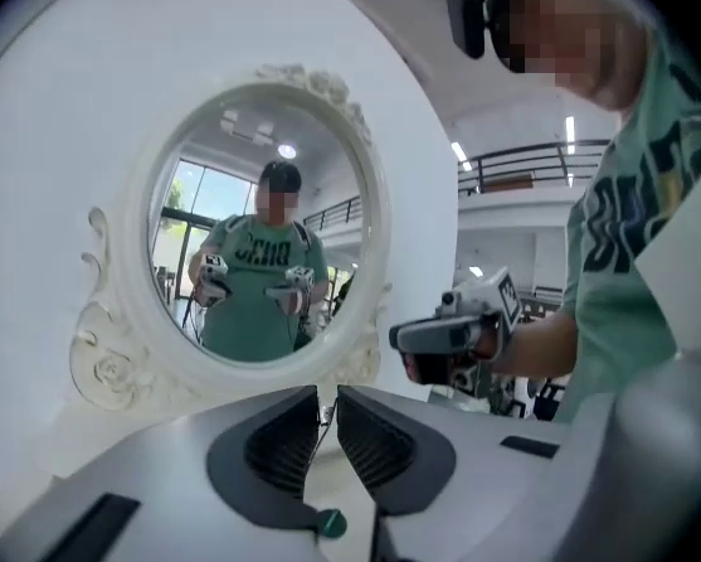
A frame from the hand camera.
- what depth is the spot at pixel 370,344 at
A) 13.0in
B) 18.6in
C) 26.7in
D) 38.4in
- B) 18.6in
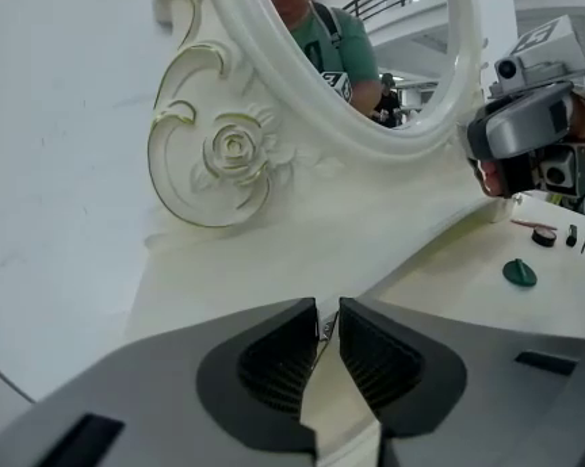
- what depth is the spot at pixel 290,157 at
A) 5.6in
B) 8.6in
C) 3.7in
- B) 8.6in
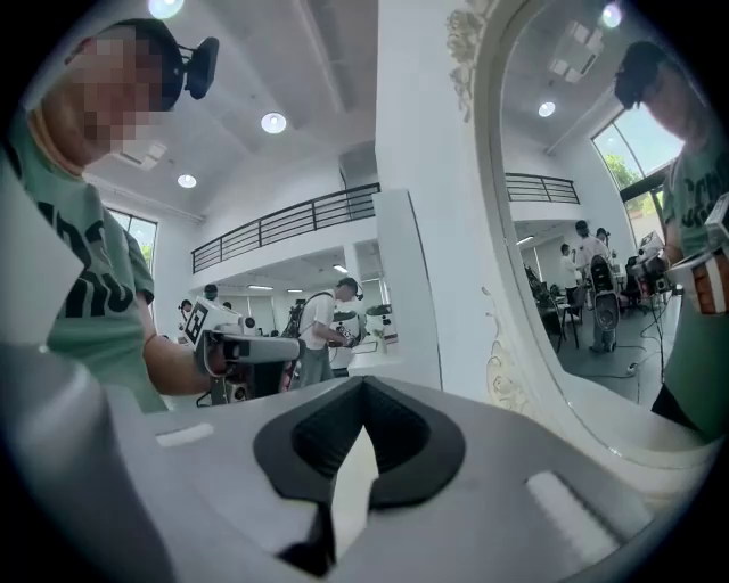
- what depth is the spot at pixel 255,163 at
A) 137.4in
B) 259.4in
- A) 137.4in
